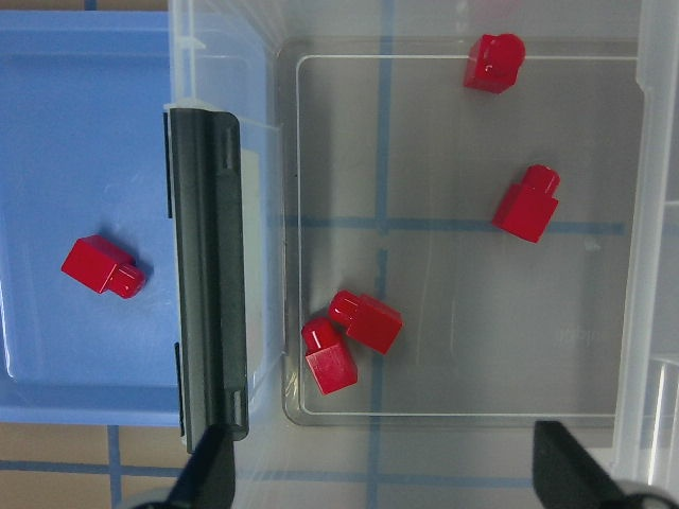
### What's the distance between the gripper's fingertips and the black clip handle located at (209, 265)? Answer in cm. Round it.
13

